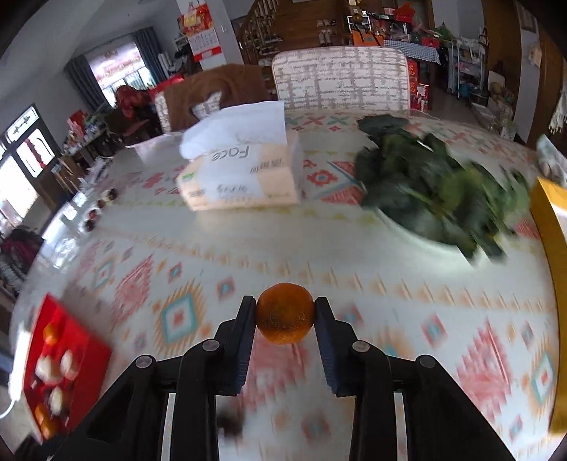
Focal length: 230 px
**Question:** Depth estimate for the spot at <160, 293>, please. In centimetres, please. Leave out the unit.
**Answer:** 21.1

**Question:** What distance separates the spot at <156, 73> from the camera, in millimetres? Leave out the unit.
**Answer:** 4185

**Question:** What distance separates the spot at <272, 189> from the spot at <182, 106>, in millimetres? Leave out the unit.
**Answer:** 715

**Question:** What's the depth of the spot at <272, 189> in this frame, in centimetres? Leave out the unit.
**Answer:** 23.0

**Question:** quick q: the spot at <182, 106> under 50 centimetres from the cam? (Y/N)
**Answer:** N

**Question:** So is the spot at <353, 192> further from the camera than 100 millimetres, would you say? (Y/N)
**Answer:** Y

